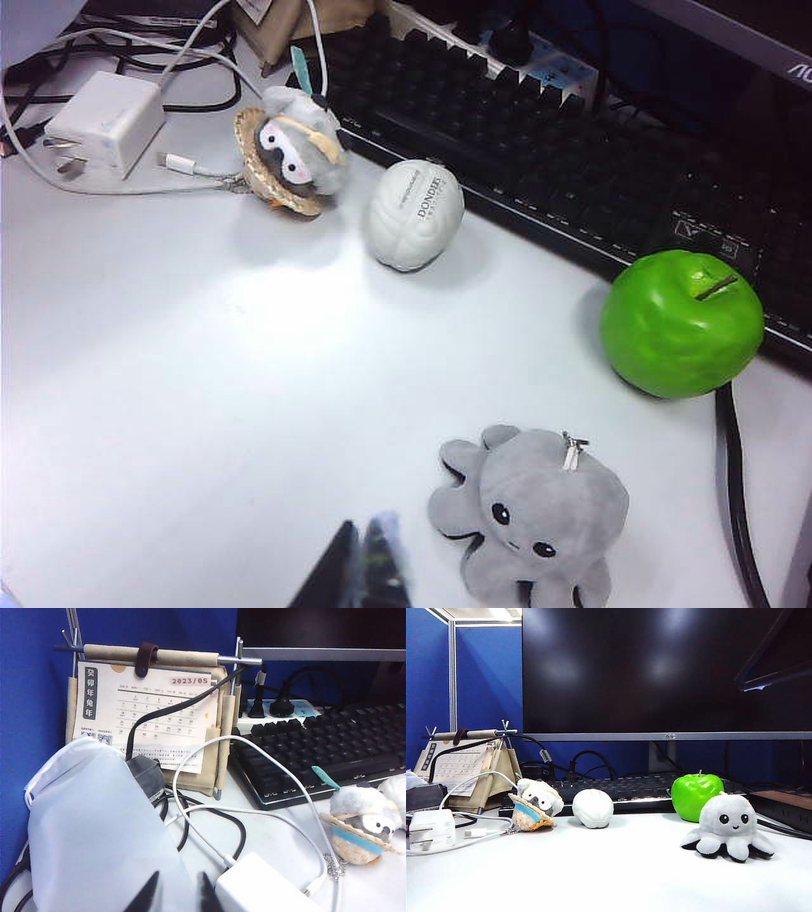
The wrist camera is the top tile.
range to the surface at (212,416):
0.28m
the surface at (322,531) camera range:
0.25m
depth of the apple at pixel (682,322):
0.29m
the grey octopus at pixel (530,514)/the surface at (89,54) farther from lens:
the surface at (89,54)
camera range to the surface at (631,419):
0.33m
